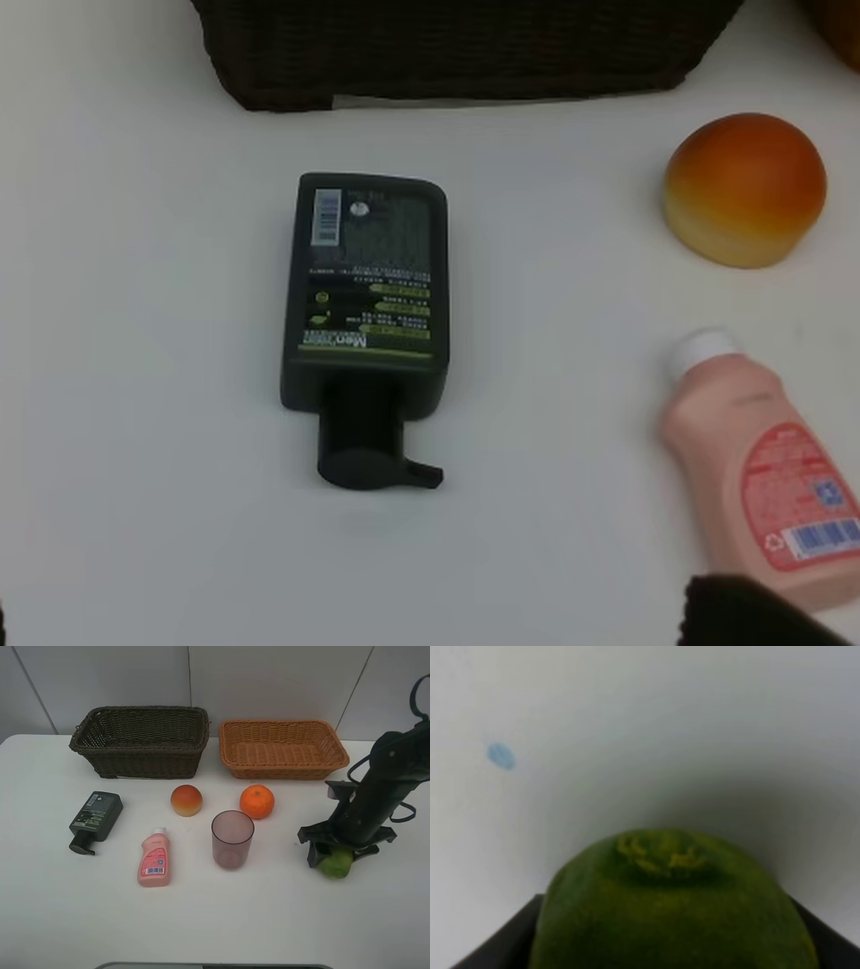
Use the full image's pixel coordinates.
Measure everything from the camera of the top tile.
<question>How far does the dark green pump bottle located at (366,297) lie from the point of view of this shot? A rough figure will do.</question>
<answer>Approximately 42 cm</answer>
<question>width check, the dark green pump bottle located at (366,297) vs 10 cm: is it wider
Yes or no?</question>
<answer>No</answer>
